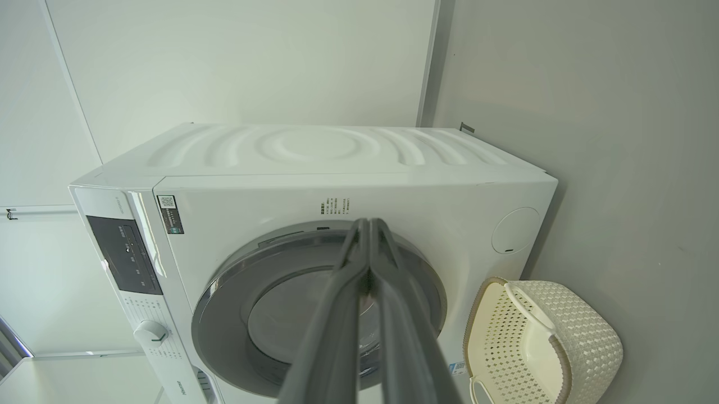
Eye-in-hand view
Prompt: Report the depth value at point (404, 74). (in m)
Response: 0.849 m

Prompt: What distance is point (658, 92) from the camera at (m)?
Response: 0.333 m

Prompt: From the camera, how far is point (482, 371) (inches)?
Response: 22.4 in

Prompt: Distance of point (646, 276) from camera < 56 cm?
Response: yes

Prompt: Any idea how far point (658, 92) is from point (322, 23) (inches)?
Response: 28.6 in

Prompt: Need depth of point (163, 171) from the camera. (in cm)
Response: 39.7 cm

